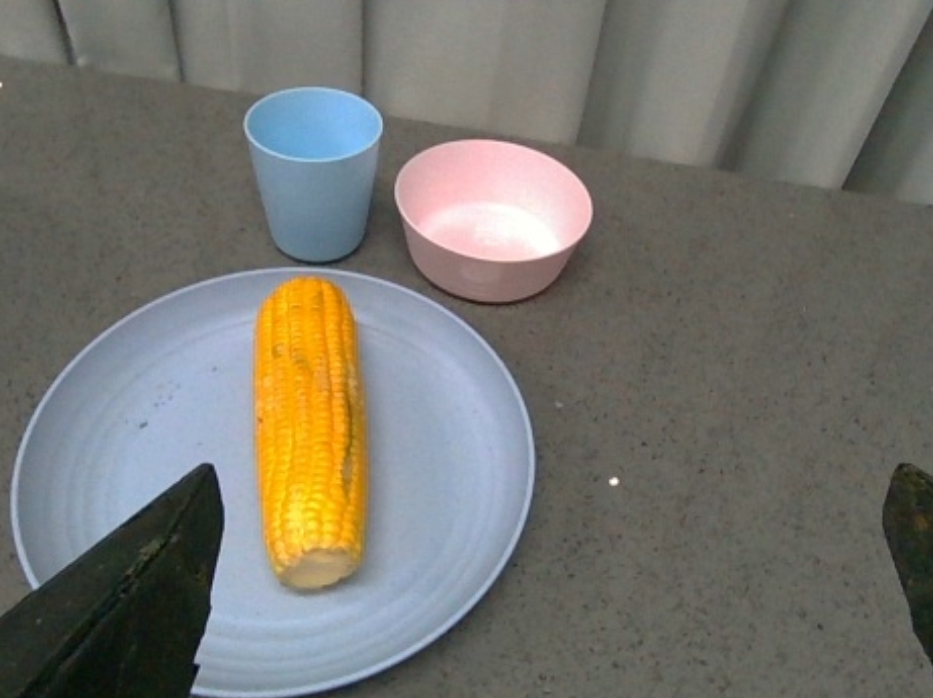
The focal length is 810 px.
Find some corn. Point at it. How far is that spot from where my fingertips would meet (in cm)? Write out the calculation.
Where the fingertips would meet: at (536, 486), depth: about 10.0 cm
Corn: at (312, 417), depth: about 34.7 cm
Ahead = object depth - fingertip depth = 34.7 - 10.0 = 24.7 cm
Right of the fingertips: about -7.7 cm
Down from the fingertips: about 2.6 cm
Distance = sqrt(ahead^2 + right^2 + down^2) = sqrt(24.7^2 + (-7.7)^2 + 2.6^2) = 26.0 cm
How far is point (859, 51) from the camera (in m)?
0.560
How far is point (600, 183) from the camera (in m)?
0.590
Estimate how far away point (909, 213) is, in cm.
60.6
